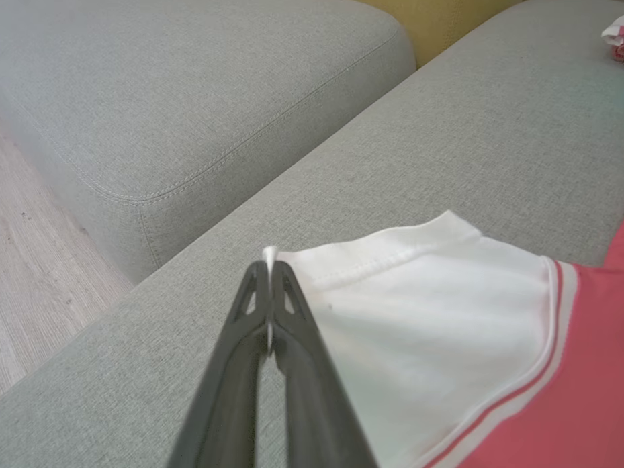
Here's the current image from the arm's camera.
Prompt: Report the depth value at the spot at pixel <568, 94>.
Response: ~32.6 cm.

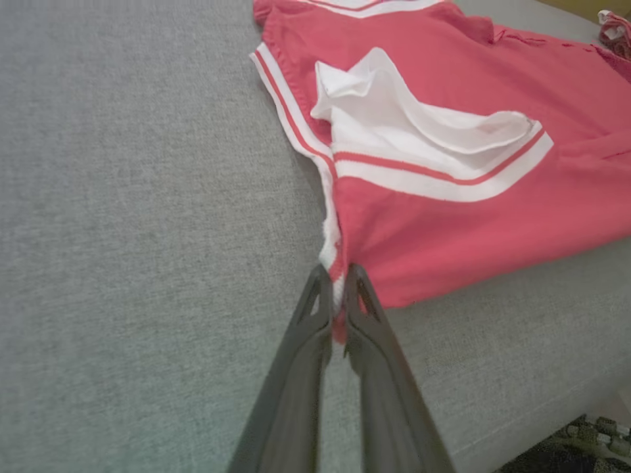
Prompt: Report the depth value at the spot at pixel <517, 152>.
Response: ~17.5 cm.

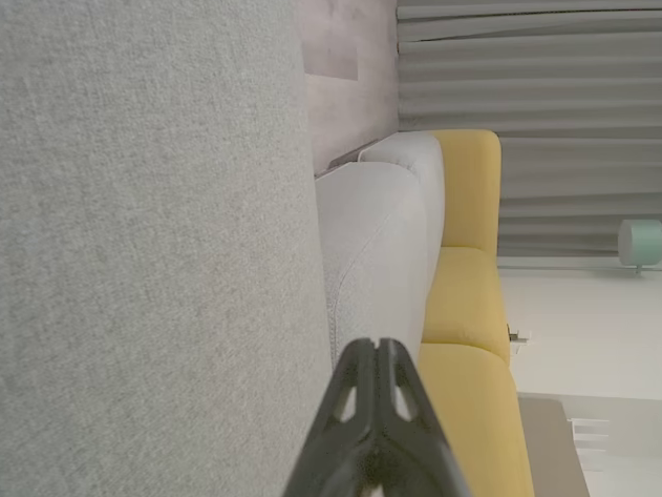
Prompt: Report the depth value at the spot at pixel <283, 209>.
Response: ~31.7 cm.

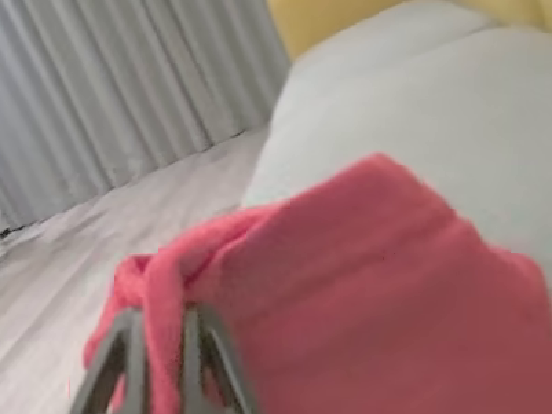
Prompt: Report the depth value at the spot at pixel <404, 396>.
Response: ~11.7 cm.

